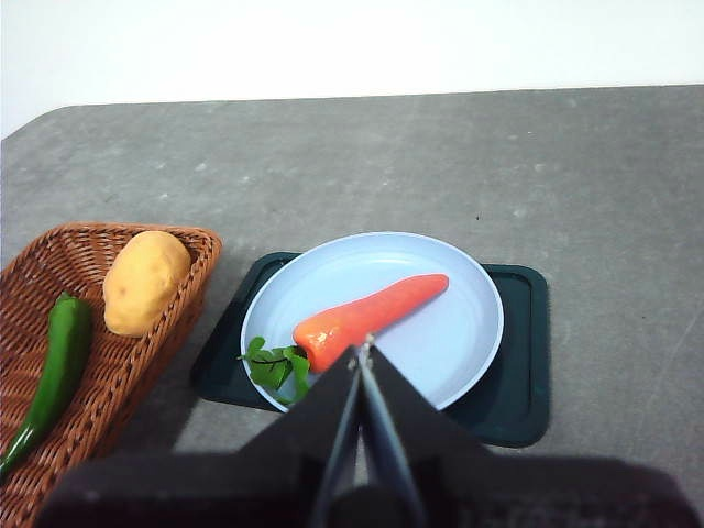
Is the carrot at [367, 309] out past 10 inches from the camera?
yes
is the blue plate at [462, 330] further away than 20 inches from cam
no
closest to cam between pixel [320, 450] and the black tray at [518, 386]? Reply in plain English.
Of pixel [320, 450] and the black tray at [518, 386], nearest the camera position is pixel [320, 450].
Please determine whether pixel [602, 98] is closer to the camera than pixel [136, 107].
yes
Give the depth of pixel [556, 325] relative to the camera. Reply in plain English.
Measured from the camera, pixel [556, 325] is 15.0 inches away.
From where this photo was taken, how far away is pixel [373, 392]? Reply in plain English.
Pixel [373, 392] lies at roughly 4.1 inches from the camera.
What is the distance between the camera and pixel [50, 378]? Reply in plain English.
The scene depth at pixel [50, 378] is 14.7 inches.
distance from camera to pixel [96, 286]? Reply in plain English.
The z-distance from the camera to pixel [96, 286] is 18.7 inches.
